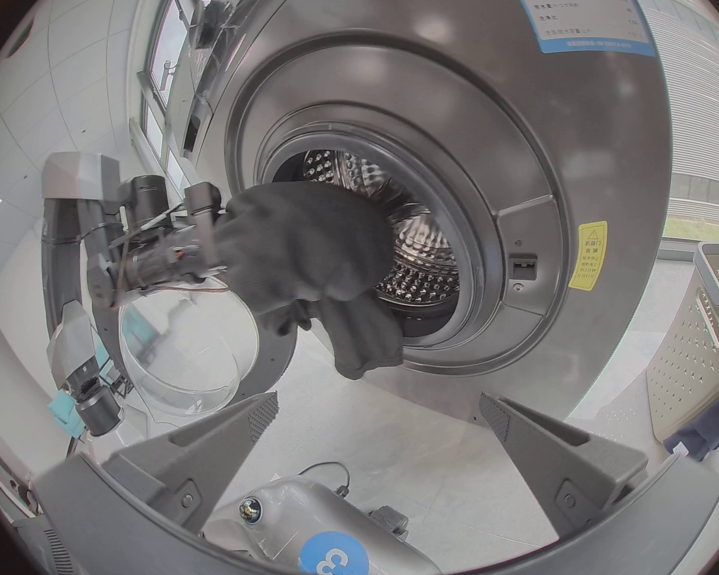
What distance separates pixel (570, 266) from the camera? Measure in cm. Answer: ~10.8 cm
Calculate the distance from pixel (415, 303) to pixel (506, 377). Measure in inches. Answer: ~7.5 in
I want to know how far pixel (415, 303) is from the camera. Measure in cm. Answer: ~37.3 cm
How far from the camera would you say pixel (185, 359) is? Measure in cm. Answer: ~36.8 cm
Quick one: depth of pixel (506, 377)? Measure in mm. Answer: ~230 mm
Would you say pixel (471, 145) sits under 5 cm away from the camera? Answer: no
